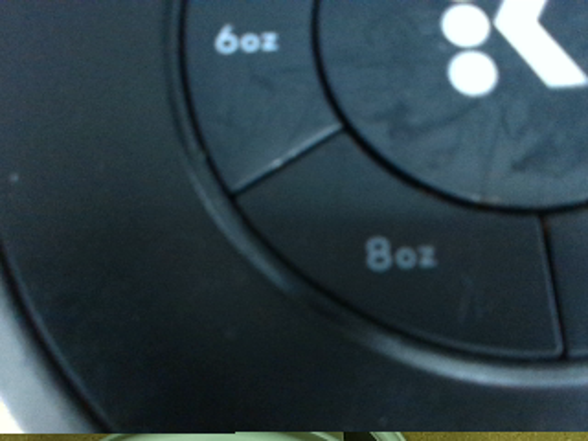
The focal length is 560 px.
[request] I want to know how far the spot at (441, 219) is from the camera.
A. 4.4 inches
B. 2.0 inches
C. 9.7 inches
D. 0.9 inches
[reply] B. 2.0 inches
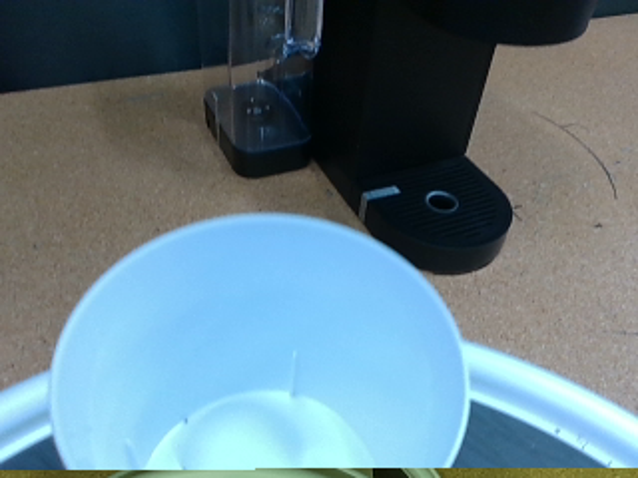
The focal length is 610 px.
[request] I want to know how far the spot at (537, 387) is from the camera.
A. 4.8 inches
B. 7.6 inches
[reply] B. 7.6 inches
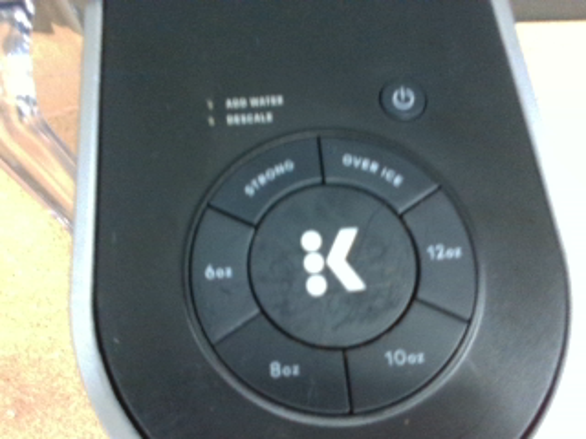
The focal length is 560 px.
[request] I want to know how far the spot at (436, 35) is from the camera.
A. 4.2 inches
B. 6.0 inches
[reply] B. 6.0 inches
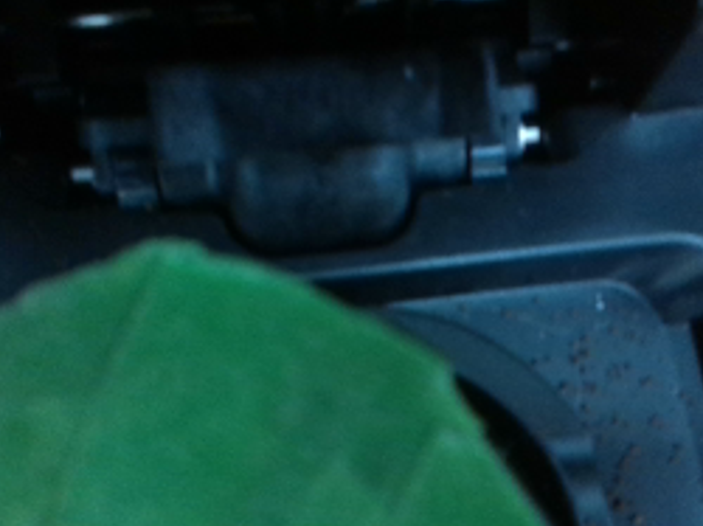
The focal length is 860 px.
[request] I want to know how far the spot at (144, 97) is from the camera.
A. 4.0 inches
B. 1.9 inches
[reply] A. 4.0 inches
